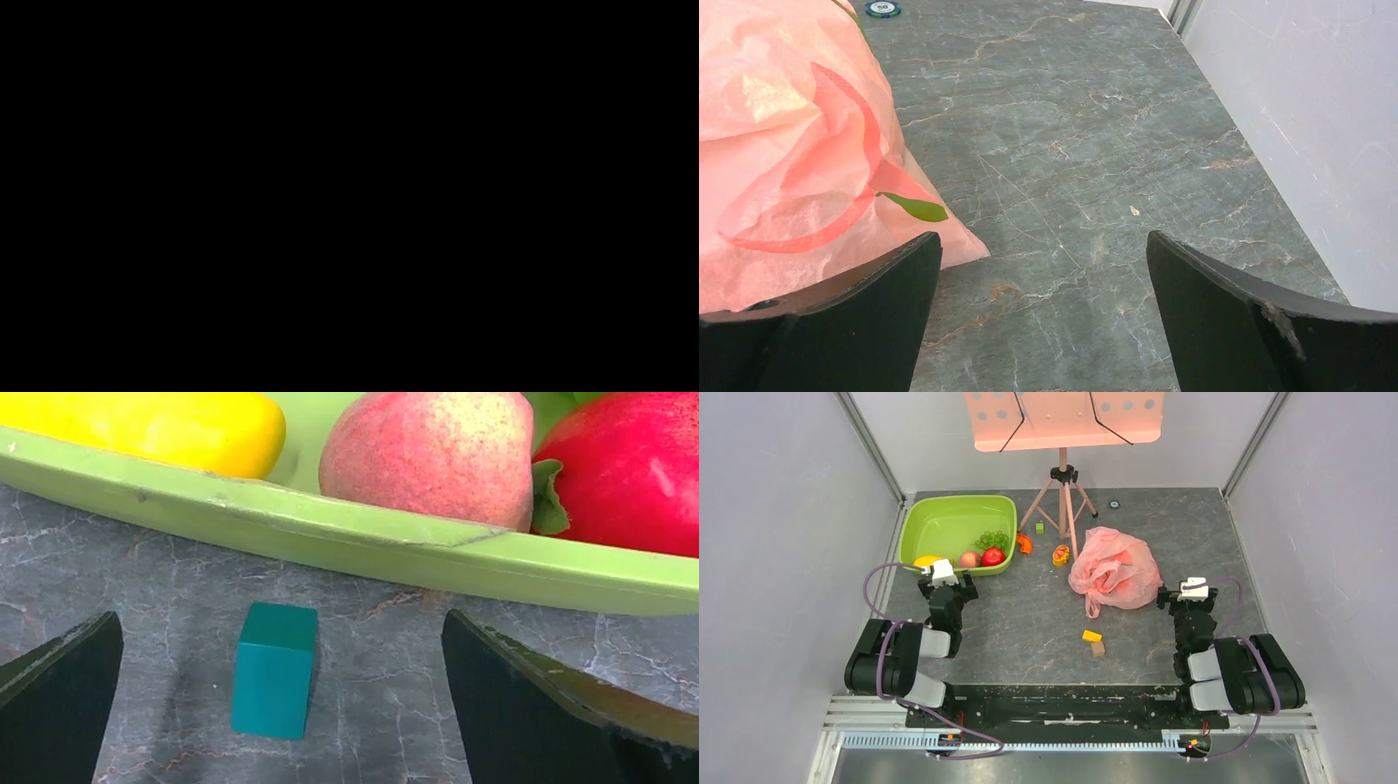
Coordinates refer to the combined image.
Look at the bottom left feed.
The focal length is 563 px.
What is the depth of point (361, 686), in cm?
20.3
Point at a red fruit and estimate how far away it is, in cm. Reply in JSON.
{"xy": [669, 469], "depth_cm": 15.6}
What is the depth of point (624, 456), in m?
0.161
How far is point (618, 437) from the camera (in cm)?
16.4
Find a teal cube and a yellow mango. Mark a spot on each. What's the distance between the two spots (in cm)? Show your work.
Teal cube: at (275, 669), depth ≈ 18.5 cm
Yellow mango: at (122, 402), depth ≈ 18.9 cm
Offset across the image ≈ 10.3 cm
Depth offset = 18.9 - 18.5 = 0.4 cm
Distance = √(offset across the image² + depth offset²) = √(10.3² + 0.4²) = 10.3 cm
